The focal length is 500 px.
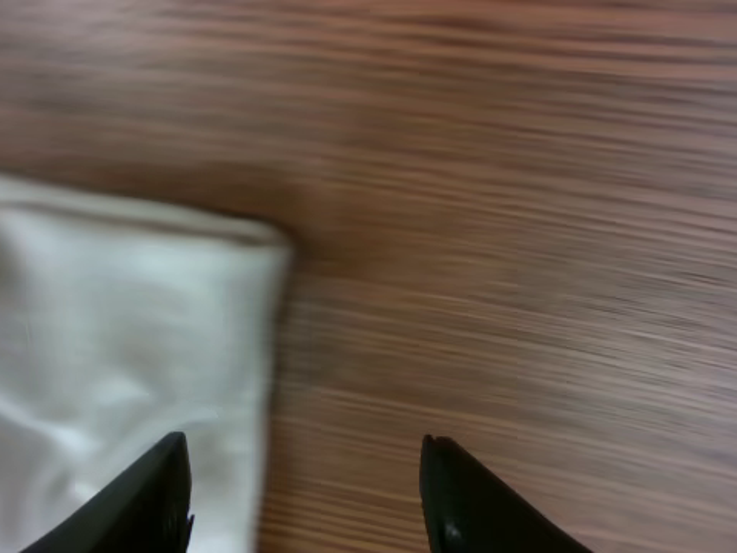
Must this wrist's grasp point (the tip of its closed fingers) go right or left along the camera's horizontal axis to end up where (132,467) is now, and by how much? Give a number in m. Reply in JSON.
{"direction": "left", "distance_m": 0.026}

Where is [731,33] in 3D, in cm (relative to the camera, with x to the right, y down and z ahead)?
(6.0, -4.1, 8.9)

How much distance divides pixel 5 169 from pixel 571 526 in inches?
6.99

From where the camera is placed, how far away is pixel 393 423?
5.35 inches

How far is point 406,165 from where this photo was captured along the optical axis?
10.3cm

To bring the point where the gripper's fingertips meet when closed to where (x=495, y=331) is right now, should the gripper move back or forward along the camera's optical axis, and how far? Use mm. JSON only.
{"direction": "forward", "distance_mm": 25}

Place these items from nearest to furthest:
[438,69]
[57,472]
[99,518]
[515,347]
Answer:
[99,518]
[438,69]
[515,347]
[57,472]

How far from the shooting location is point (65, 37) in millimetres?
96

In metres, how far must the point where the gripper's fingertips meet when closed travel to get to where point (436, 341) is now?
0.043

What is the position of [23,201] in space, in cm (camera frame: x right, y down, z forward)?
(-8.5, -1.8, 11.3)

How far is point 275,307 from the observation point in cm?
12.2

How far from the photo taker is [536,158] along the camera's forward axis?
101mm

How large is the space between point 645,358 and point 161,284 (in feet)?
0.377

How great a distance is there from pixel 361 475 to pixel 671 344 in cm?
8.6

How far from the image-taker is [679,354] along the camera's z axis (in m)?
0.118

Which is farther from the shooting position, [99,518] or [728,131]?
[728,131]

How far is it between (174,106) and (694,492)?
15.8cm

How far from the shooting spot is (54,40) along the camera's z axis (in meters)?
0.097

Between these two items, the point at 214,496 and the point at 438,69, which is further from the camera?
the point at 214,496

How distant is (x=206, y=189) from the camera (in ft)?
0.358

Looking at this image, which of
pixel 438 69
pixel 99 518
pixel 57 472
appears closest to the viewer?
pixel 99 518

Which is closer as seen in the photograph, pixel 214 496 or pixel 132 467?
pixel 132 467

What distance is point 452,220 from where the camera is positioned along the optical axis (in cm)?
10.8

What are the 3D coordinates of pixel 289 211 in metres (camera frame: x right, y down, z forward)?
(-0.018, -0.015, 0.110)

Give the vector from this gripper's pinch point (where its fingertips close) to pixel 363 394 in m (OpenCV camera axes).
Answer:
(0.009, -0.004, 0.038)

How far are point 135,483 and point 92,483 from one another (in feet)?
0.353

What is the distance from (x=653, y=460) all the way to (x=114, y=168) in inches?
5.89
